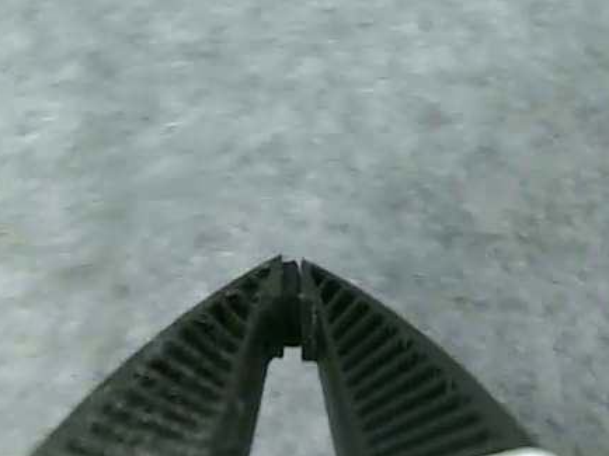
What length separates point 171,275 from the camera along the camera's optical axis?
17.8 cm

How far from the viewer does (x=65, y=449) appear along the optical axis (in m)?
0.086

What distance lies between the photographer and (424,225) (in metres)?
0.182

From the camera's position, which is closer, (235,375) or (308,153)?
(235,375)

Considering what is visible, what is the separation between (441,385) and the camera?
3.81 inches

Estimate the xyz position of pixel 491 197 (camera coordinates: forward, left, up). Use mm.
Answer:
(183, -55, 9)

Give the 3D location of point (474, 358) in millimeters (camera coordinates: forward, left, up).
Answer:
(175, -47, -36)

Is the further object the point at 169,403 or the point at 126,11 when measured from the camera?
the point at 126,11

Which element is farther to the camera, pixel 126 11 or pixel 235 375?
pixel 126 11

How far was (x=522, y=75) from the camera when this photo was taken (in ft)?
0.623

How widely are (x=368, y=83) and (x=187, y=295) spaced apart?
0.265ft

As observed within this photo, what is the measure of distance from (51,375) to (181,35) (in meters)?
0.101

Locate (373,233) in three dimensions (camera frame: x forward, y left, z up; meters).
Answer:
(0.181, -0.020, -0.002)

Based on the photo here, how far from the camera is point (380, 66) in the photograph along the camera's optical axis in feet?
0.622

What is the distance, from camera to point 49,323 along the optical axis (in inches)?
6.90

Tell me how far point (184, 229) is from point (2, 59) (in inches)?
2.87

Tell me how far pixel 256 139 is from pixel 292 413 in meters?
0.076

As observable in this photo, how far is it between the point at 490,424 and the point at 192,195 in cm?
11.5

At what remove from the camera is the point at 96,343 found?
0.573ft

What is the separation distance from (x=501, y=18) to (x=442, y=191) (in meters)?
0.059

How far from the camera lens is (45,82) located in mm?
186
